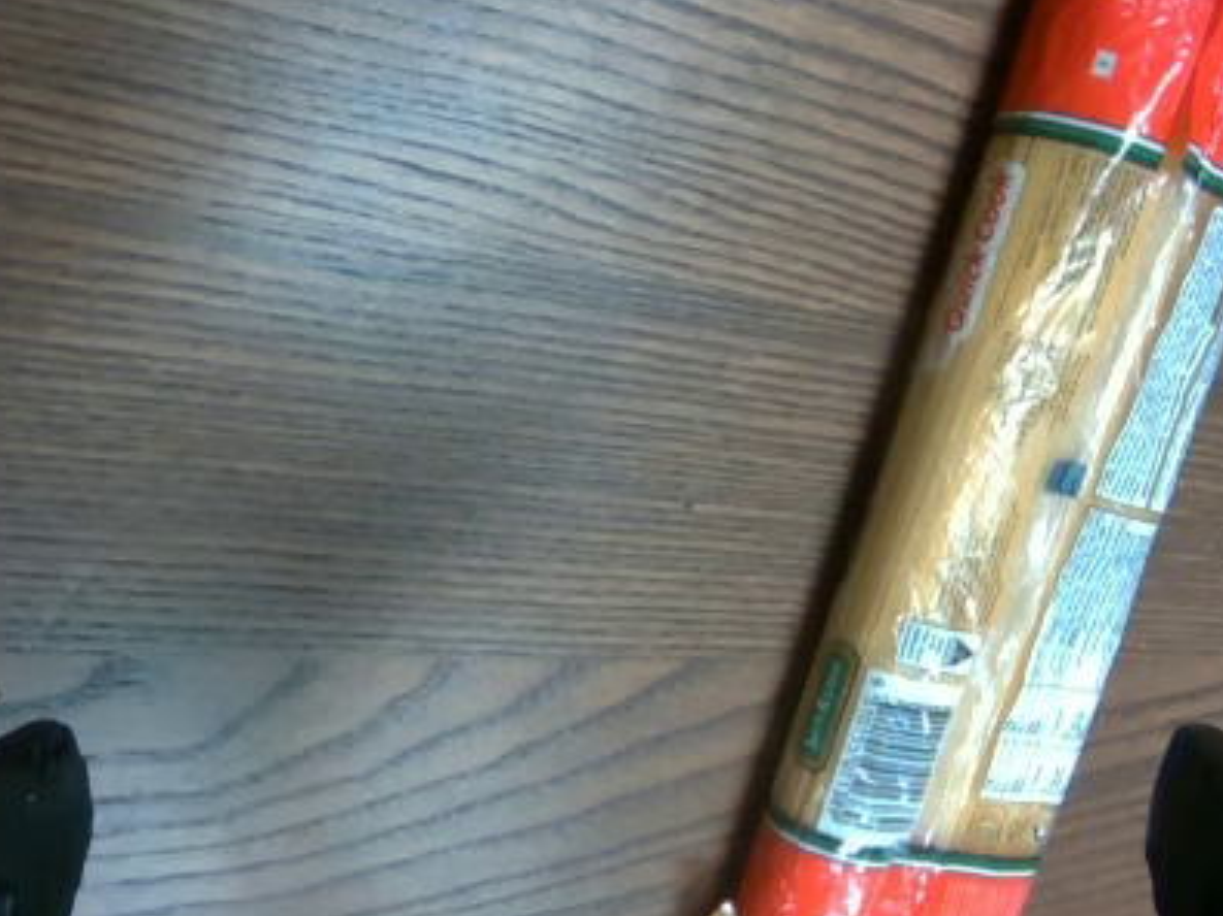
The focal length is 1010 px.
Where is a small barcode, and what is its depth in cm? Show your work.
Position in the image: (899, 728)
Endpoints: (862, 841), (914, 685)
Apparent span = √((914 - 862)² + (841 - 685)²) = 164 px
Real span ≈ 4.2 cm
Distance = focal length · real span / apparent span = 1010 · 4.2 / 164 = 25.9 cm
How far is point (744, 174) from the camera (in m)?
0.227
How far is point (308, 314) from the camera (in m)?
0.200
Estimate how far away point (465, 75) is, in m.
0.201
